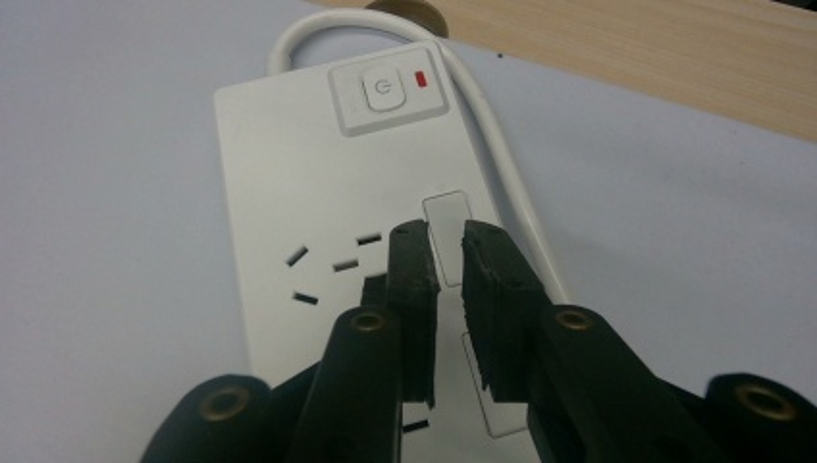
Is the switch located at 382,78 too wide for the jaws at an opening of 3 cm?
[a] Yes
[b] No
b
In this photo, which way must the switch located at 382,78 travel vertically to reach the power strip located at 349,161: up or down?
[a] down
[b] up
a
